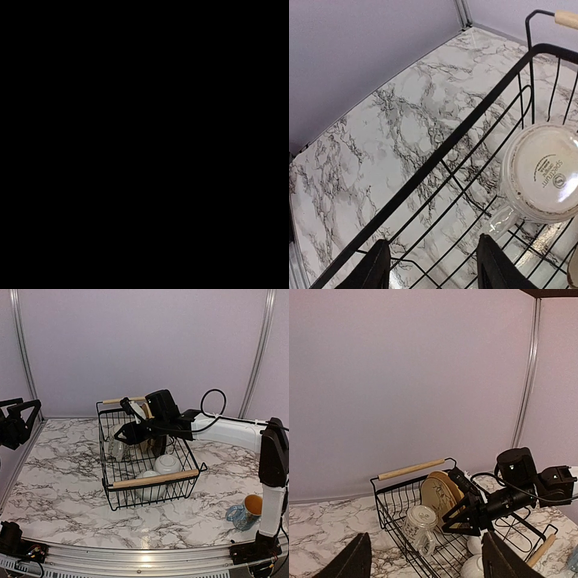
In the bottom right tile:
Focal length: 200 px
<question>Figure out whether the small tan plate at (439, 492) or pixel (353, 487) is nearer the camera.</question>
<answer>small tan plate at (439, 492)</answer>
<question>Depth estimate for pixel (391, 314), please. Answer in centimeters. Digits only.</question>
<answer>58.1</answer>
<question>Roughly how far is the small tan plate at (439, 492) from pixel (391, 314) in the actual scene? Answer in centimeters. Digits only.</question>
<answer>59.8</answer>
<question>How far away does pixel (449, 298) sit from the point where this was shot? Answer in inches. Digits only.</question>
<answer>25.0</answer>
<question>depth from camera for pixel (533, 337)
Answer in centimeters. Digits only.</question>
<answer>85.8</answer>
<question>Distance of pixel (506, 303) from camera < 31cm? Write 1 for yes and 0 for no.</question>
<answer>0</answer>
